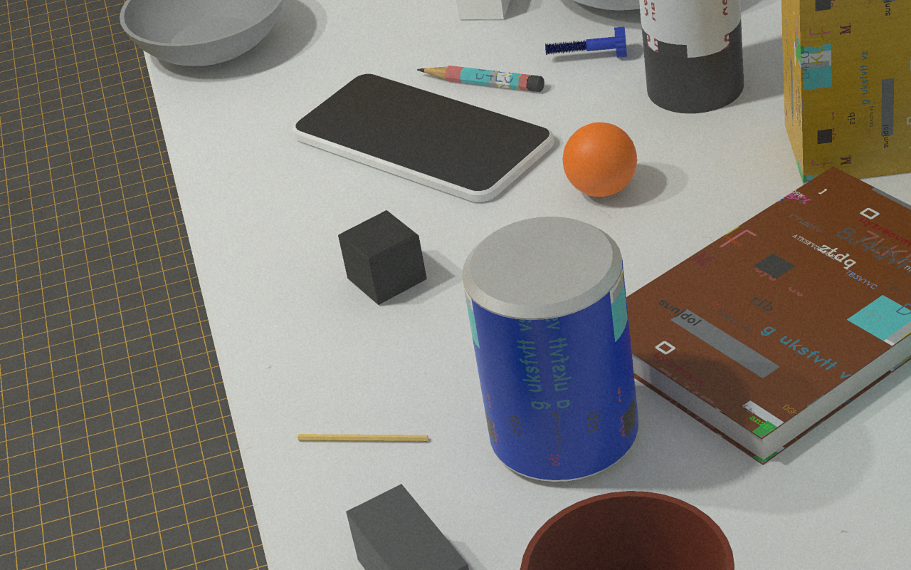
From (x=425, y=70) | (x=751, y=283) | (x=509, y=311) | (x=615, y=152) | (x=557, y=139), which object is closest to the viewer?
(x=509, y=311)

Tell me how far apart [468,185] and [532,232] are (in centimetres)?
21.9

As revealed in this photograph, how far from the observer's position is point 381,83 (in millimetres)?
1161

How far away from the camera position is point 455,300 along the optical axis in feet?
3.245

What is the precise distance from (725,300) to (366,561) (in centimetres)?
23.8

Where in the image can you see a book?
(781, 315)

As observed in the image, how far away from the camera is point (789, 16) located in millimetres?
998

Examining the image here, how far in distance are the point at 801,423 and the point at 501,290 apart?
16.8cm

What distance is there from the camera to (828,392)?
34.28 inches

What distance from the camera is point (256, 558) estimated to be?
1972mm

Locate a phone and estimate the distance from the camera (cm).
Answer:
[425, 137], 110.5 cm

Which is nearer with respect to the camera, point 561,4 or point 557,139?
point 557,139

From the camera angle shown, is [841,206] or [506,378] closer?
[506,378]

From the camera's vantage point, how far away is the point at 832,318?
90.8 centimetres

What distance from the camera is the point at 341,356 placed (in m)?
0.965

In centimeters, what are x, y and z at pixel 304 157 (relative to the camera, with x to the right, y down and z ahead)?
(-9.4, -7.9, 112.1)

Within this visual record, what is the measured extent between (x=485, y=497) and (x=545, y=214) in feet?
0.744

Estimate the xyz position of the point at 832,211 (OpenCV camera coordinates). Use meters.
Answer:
(0.204, -0.039, 0.976)

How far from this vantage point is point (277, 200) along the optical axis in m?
1.088
